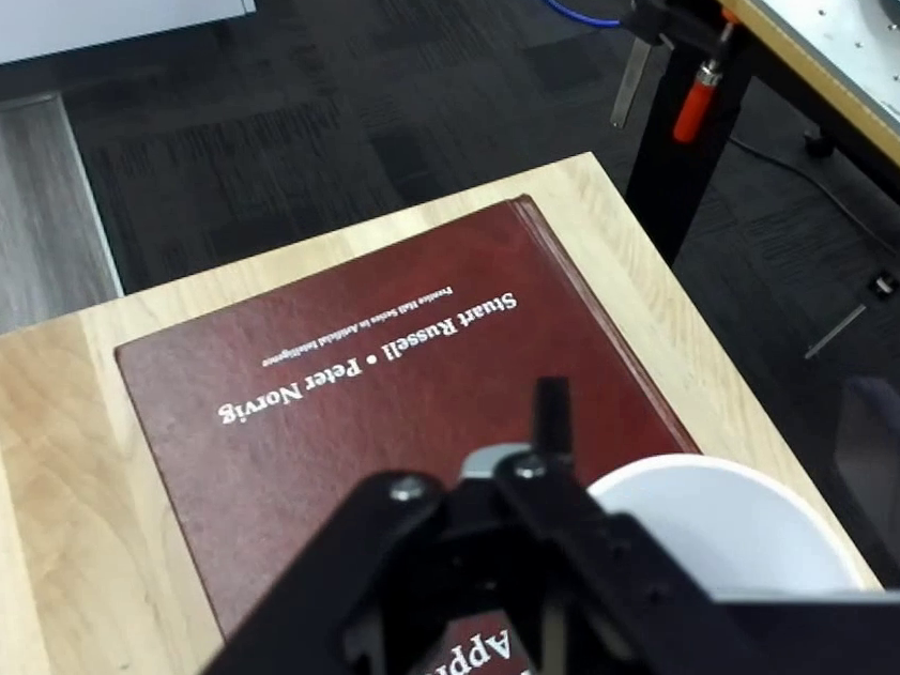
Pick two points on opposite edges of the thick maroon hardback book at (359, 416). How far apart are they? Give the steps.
Actual span ≈ 19.3 cm
Endpoints: (168, 492), (609, 318)
Span in pixels = √((609 − 168)² + (492 − 318)²) = 474 px
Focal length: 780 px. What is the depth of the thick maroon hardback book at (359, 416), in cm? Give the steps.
Distance from the camera = focal length × actual span ÷ span in pixels = 780 × 19.3 ÷ 474 = 31.8 cm
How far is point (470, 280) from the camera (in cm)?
36.0
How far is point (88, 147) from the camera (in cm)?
143.7
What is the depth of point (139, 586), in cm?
31.5
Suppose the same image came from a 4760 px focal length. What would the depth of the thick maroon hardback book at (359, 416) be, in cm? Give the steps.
Distance from the camera = focal length × actual span ÷ span in pixels = 4760 × 19.3 ÷ 474 = 193.8 cm
